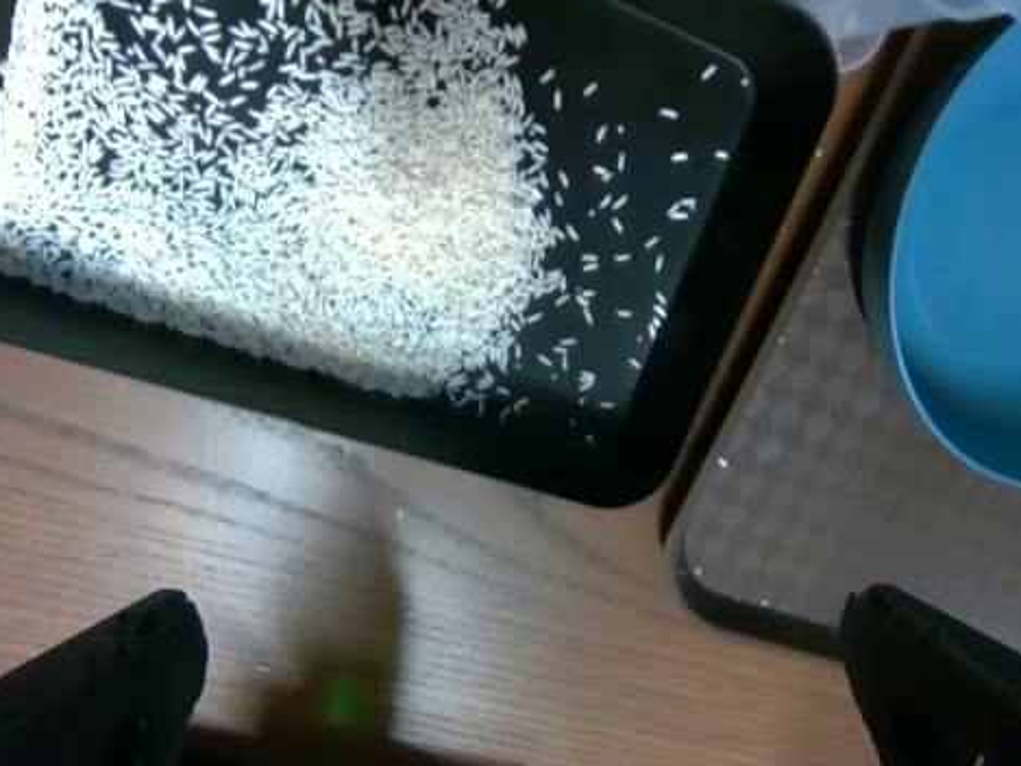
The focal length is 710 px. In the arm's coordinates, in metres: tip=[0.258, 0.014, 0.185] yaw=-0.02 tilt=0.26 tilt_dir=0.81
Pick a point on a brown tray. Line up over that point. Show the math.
Brown tray: pixel (834, 505)
Where the gripper would land: (429, 334)
Gap right in the picture ≈ 0.190 m
Gap up in the picture ≈ -0.088 m
Picture right, in the arm's axes = (cos(yaw), sin(yaw)) = (cos(-0.02), sin(-0.02)) = (1.000, -0.020)
Picture up, in the arm's axes = (-sin(yaw), cos(yaw)) = (0.020, 1.000)
Move = gap right * picture right + gap up * picture up = 0.190 * (1.000, -0.020) + (-0.088) * (0.020, 1.000) = (0.188, -0.092) m
New position = tip + move = (0.258, 0.014) + (0.188, -0.092) = (0.446, -0.078) m
Length of the move = sqrt(0.188^2 + (-0.092)^2) = 0.209 m
Lined up before the move (within 0.02 m)? 0.209 >= 0.02, so no
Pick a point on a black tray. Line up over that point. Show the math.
Black tray: pixel (641, 46)
Where the gripper would land: (429, 334)
Gap right in the picture ≈ 0.080 m
Gap up in the picture ≈ 0.108 m
Picture right, in the arm's axes = (cos(yaw), sin(yaw)) = (cos(-0.02), sin(-0.02)) = (1.000, -0.020)
Picture up, in the arm's axes = (-sin(yaw), cos(yaw)) = (0.020, 1.000)
Move = gap right * picture right + gap up * picture up = 0.080 * (1.000, -0.020) + 0.108 * (0.020, 1.000) = (0.082, 0.106) m
New position = tip + move = (0.258, 0.014) + (0.082, 0.106) = (0.340, 0.120) m
Length of the move = sqrt(0.082^2 + 0.106^2) = 0.134 m
Lined up before the move (within 0.02 m)? 0.134 >= 0.02, so no
